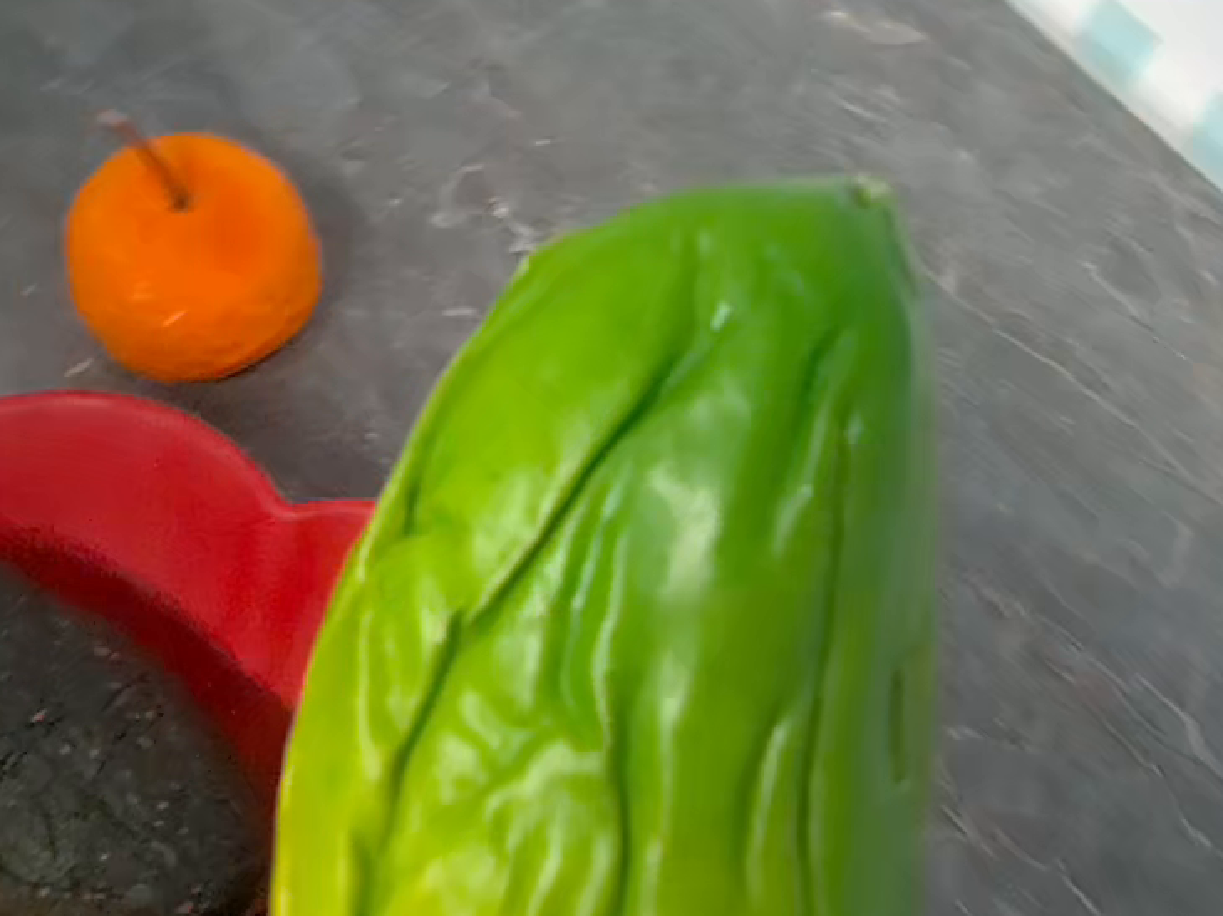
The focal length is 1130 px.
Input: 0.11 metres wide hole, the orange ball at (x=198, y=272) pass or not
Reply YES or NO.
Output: YES.
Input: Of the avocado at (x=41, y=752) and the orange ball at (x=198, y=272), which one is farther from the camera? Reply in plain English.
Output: Of the two, the orange ball at (x=198, y=272) and the avocado at (x=41, y=752), the farther is the orange ball.
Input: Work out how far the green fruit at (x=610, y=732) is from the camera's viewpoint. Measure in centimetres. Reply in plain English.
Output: The distance from the camera to the green fruit at (x=610, y=732) is 7.3 centimetres.
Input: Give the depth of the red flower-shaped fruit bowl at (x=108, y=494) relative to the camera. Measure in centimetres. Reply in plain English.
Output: Relative to the camera, the red flower-shaped fruit bowl at (x=108, y=494) sits at a depth of 24.2 centimetres.
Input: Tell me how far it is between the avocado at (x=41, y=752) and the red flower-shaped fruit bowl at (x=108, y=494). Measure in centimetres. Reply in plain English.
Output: As the crow flies, the avocado at (x=41, y=752) to the red flower-shaped fruit bowl at (x=108, y=494) is 5.8 centimetres.
